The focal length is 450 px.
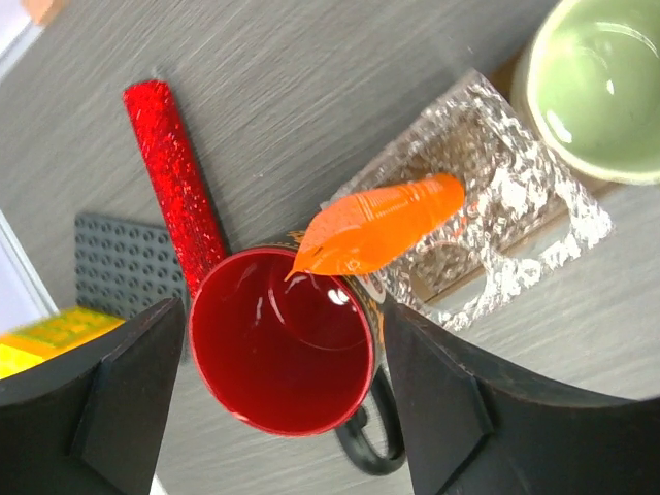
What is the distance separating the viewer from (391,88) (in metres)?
0.32

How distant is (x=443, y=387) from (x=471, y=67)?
0.27 m

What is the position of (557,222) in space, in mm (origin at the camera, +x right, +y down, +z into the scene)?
(105, -12, 216)

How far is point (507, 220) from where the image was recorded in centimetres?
22.1

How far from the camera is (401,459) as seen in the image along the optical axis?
0.26 metres

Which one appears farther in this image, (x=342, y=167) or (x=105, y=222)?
(x=105, y=222)

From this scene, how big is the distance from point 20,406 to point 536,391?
7.4cm

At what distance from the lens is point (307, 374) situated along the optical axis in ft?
0.98

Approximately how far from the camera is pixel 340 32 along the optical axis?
0.32m

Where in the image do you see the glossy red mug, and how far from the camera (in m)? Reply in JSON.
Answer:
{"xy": [281, 355], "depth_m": 0.311}

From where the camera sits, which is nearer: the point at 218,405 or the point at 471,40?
the point at 471,40

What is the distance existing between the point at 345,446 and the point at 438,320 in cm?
8.5

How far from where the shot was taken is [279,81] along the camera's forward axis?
34.1 centimetres

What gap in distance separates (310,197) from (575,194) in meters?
0.19

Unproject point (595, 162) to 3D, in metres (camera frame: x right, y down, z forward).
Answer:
(0.115, -0.037, 0.203)

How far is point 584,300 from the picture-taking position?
31.8 cm

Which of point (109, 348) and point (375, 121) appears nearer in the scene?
point (109, 348)

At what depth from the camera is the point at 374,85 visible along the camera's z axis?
12.75 inches

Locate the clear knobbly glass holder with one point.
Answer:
(513,237)
